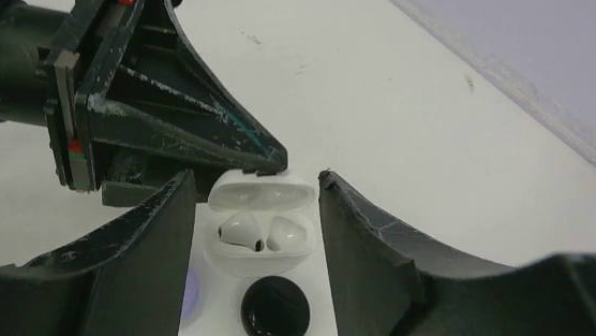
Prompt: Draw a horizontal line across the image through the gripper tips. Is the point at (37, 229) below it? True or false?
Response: True

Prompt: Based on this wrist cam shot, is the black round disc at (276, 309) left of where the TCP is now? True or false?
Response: False

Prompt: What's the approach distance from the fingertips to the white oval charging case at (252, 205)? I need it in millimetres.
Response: 5 millimetres

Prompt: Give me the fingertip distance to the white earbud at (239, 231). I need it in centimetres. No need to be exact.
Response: 3 centimetres

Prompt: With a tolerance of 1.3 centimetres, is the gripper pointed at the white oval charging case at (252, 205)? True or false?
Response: False

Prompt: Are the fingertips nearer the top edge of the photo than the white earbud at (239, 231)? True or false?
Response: True

